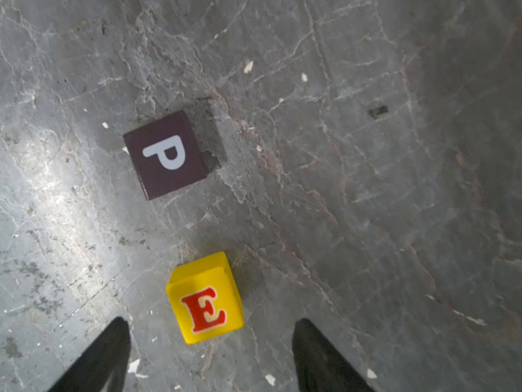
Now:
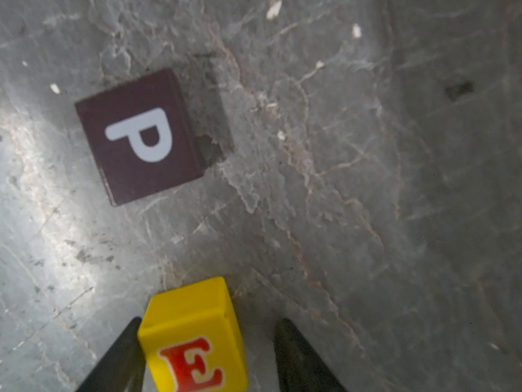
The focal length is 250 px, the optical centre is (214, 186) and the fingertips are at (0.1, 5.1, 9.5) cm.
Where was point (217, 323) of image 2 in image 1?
[220, 277]
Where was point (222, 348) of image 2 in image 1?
[224, 295]
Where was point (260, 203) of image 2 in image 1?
[247, 196]
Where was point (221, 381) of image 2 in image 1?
[224, 320]
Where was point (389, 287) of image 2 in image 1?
[346, 254]
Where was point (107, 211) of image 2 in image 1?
[140, 207]
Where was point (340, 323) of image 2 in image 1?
[313, 283]
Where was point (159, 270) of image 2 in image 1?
[178, 248]
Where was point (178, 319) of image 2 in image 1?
[193, 275]
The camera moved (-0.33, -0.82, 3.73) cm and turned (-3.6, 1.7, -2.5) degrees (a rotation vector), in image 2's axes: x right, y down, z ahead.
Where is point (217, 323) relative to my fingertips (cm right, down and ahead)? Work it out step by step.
Same point in image 1: (220, 277)
Lens distortion: small
Corrected for the turn = (220, 277) rotated by (3.6, -1.7, 2.5) degrees = (209, 260)
Parallax in y = 260 − 323 = -63 px
Pixels from centre = 260 − 186 = 74 px
Depth = (focal length × move down − pixels from centre × move ahead) ÷ parallax = (250 × (-0.82) − 74 × 3.73) ÷ (-63) = (-205 − 276.02) ÷ (-63) = -481.02 ÷ (-63) = 7.6 cm
Right of the camera ≈ 0.1 cm
Down from the camera ≈ 3.9 cm
From the fingertips = (right, down, depth) − fingertips = (0.1, 3.9, 7.6) − (0.1, 5.1, 9.5) = (0.0, -1.2, -1.9) cm
Between the fingers? no
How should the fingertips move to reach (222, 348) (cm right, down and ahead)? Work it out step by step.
Same point in image 1: (224, 295)
Lens distortion: small
Corrected for the turn = (224, 295) rotated by (3.6, -1.7, 2.5) degrees = (212, 277)
Parallax in y = 277 − 348 = -71 px
Pixels from centre = 277 − 186 = 91 px
Depth = (focal length × move down − pixels from centre × move ahead) ÷ parallax = (250 × (-0.82) − 91 × 3.73) ÷ (-71) = (-205 − 339.43) ÷ (-71) = -544.43 ÷ (-71) = 7.7 cm
Right of the camera ≈ 0.3 cm
Down from the camera ≈ 4.6 cm
From the fingertips = (right, down, depth) − fingertips = (0.3, 4.6, 7.7) − (0.1, 5.1, 9.5) = (0.2, -0.5, -1.8) cm
Between the fingers? maybe
